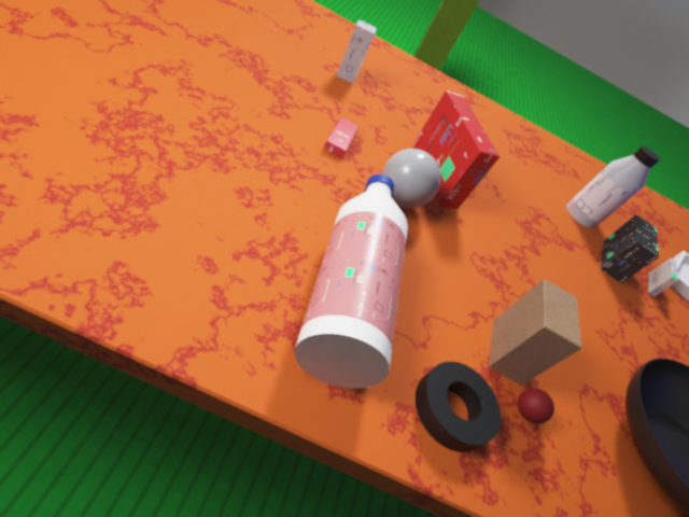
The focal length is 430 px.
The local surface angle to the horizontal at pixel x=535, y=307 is 90°.
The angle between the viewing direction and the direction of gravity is 46°.
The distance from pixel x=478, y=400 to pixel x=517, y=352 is 0.059m.
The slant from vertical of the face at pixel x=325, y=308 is 41°.
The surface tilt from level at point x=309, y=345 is 90°.
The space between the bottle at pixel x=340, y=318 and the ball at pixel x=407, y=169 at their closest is 0.010m.
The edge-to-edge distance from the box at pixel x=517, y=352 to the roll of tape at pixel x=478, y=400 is 0.034m.
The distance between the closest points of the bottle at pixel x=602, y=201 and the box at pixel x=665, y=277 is 0.098m.
